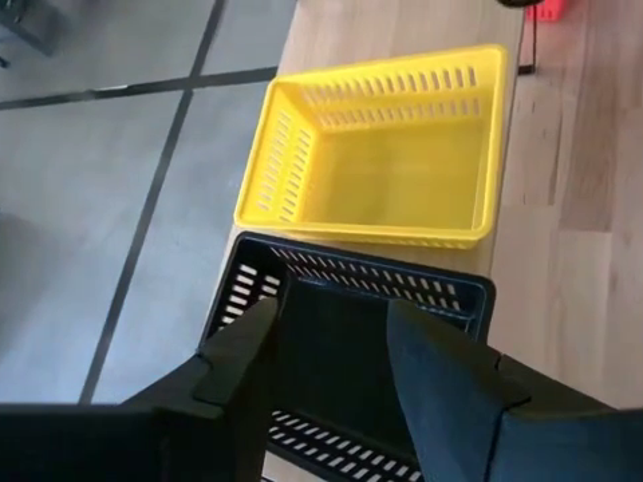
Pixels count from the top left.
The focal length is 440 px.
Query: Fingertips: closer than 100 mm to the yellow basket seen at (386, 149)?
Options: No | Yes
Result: No
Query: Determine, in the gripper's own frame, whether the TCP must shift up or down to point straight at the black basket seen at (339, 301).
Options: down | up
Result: down
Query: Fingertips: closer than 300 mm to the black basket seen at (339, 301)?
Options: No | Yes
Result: Yes
